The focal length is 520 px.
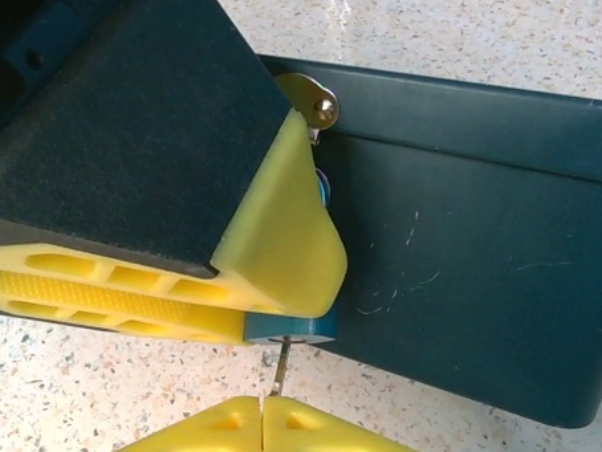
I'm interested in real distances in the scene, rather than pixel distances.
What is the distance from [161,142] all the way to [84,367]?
17.7 centimetres

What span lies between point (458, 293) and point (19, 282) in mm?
98

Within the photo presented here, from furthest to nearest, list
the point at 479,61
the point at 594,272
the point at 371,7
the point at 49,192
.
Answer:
the point at 371,7
the point at 479,61
the point at 594,272
the point at 49,192

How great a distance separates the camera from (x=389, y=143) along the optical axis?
0.129 meters

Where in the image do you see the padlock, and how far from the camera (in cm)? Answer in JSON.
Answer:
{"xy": [293, 329], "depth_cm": 10.9}

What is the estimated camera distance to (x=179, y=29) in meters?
0.085

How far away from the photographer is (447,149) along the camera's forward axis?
12.5cm

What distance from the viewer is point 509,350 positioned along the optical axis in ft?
0.416

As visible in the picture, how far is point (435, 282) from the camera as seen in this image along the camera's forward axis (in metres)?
0.130

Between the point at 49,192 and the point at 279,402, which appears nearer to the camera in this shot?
the point at 49,192

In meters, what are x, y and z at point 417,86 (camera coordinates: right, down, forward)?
(0.027, -0.033, 0.124)

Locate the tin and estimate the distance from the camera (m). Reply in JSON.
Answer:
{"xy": [492, 253], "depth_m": 0.126}

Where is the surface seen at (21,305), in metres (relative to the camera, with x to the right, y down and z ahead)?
(-0.059, 0.017, 0.104)

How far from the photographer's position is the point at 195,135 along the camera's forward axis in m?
0.082

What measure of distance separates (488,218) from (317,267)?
47 mm

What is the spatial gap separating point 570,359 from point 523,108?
58mm

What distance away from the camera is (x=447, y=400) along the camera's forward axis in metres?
0.202

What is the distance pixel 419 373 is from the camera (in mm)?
133

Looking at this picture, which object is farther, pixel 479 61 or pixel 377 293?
pixel 479 61

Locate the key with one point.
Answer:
[281, 366]
